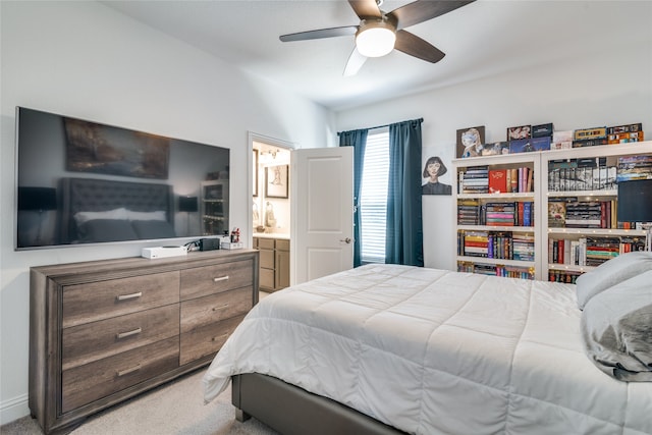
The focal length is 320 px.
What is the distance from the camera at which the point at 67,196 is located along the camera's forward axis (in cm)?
201

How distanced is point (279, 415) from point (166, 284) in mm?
1185

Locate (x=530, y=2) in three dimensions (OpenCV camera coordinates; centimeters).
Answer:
(144, -151, 222)

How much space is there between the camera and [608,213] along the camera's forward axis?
8.95ft

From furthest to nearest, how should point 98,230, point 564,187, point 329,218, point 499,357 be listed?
point 329,218, point 564,187, point 98,230, point 499,357

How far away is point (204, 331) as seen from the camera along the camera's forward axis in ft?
8.02

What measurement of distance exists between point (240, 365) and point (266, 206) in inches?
148

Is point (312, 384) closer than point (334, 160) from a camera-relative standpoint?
Yes

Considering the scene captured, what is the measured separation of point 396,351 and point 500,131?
10.00 feet

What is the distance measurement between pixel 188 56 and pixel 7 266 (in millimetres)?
2088

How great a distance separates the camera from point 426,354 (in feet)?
4.07

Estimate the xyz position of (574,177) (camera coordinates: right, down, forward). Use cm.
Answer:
(223, -36, 284)

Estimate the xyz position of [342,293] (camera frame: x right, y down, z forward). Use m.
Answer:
(0.10, 0.45, 1.87)

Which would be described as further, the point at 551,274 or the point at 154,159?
the point at 551,274

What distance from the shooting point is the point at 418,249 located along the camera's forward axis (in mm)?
3848

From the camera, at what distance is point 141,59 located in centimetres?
250

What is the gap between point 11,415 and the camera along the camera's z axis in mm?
1881

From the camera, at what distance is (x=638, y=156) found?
260 centimetres

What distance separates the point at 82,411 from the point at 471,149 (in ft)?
13.0

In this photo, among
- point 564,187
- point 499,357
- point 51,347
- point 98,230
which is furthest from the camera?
point 564,187

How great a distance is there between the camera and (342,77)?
348 cm

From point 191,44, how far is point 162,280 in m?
2.09

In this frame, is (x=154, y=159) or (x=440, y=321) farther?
(x=154, y=159)
